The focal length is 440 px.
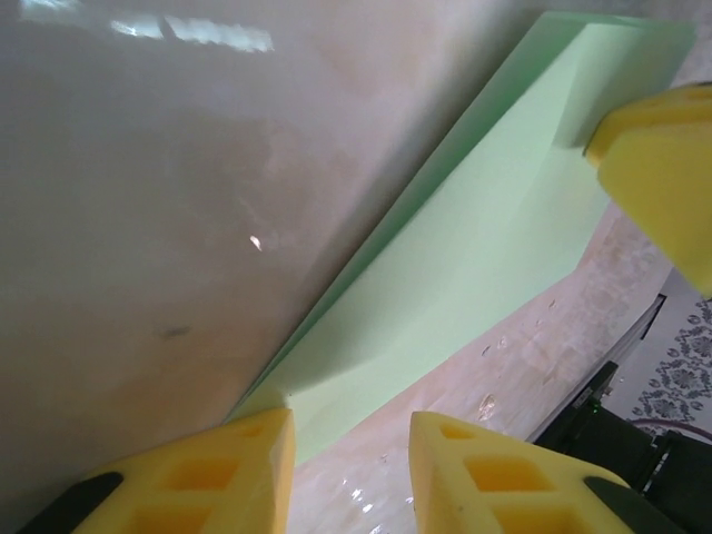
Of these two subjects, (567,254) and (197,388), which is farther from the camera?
(567,254)

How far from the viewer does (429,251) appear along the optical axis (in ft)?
0.315

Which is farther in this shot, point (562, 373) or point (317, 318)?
point (562, 373)

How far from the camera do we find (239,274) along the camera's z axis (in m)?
0.070

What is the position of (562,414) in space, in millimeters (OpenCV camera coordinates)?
(197, 133, 401)

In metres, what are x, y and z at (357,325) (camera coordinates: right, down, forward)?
(0.002, 0.012, 0.097)

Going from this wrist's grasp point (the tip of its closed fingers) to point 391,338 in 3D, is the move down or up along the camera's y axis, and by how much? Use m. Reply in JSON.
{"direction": "up", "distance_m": 0.017}

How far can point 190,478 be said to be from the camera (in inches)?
2.78

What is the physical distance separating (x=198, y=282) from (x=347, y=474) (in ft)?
0.304

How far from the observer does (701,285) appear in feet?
0.288

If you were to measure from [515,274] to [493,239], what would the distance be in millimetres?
37

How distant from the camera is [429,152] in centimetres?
9.0

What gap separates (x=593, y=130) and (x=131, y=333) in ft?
0.376

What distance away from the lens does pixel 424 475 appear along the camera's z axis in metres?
0.080

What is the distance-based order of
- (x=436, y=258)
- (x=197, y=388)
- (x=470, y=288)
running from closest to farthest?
(x=197, y=388) → (x=436, y=258) → (x=470, y=288)

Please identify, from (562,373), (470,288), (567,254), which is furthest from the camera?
(562,373)

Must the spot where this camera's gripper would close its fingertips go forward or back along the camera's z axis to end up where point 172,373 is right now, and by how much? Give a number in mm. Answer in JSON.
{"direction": "back", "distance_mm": 24}

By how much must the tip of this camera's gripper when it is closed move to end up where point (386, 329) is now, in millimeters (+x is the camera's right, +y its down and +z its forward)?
(8, -20, 11)

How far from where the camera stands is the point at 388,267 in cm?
9.1

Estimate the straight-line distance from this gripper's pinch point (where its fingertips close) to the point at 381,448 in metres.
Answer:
0.054

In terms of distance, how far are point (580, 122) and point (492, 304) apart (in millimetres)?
63

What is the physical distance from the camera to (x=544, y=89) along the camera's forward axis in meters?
0.086

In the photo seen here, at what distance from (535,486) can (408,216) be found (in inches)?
2.06

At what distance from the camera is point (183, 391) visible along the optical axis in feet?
0.240

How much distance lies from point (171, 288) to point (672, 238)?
97 millimetres

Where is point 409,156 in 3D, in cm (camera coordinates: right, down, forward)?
(1.2, -2.2, 8.6)

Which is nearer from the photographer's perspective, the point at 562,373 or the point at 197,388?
the point at 197,388
